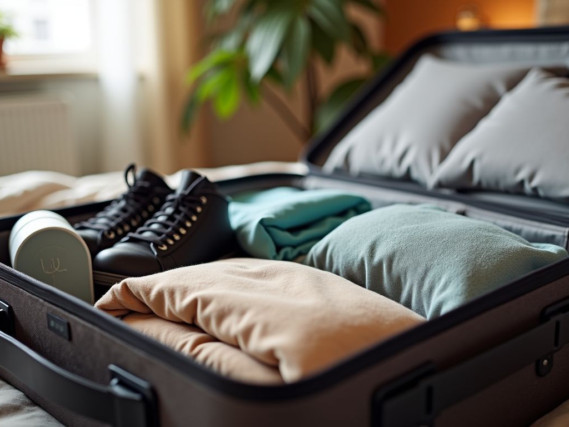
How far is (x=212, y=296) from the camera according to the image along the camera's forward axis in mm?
696

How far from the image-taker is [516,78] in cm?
134

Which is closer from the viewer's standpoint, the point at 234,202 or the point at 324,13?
the point at 234,202

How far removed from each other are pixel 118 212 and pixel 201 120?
6.82ft

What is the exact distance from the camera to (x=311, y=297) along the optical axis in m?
0.70

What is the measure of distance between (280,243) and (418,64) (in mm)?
800

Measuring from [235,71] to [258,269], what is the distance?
1.74m

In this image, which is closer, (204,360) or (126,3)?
(204,360)

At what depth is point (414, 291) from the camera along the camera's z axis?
0.80 metres

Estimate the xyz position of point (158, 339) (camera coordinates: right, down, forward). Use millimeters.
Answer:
(-138, 138, 721)

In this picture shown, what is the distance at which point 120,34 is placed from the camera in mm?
2701

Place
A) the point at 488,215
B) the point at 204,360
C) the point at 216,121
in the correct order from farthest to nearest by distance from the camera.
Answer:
1. the point at 216,121
2. the point at 488,215
3. the point at 204,360

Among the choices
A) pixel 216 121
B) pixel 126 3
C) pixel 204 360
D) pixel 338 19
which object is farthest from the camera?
pixel 216 121

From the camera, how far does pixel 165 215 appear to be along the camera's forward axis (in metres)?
1.02

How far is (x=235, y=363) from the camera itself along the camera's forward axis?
63 cm

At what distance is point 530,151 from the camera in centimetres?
112

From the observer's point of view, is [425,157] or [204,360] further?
[425,157]

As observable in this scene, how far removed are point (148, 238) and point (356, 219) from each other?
12.2 inches

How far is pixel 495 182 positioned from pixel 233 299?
0.67 meters

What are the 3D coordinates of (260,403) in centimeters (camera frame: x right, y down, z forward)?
(-2, 15, 51)

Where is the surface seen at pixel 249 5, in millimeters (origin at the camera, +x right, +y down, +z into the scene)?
(-127, -760, 2399)

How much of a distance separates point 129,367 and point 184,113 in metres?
2.03

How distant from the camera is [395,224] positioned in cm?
91
